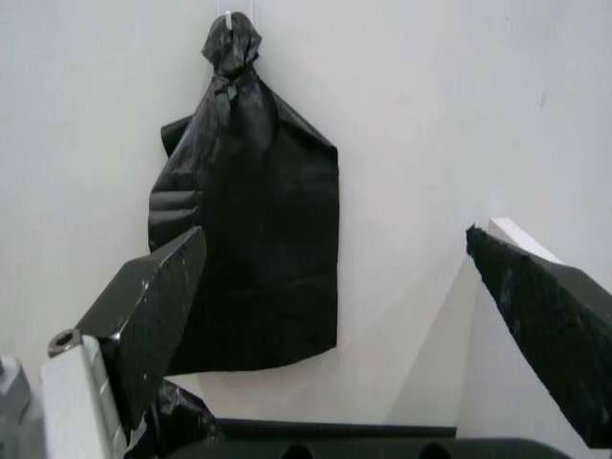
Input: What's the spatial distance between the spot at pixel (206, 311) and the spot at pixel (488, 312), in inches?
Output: 16.0 inches
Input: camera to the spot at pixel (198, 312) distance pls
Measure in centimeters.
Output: 47.1 centimeters
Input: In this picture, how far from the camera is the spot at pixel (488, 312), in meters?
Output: 0.427 meters
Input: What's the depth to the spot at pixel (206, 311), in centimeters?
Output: 46.4 centimeters
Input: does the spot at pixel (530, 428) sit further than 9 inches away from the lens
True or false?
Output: true
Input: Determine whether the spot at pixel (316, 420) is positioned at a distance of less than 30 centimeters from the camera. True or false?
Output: false
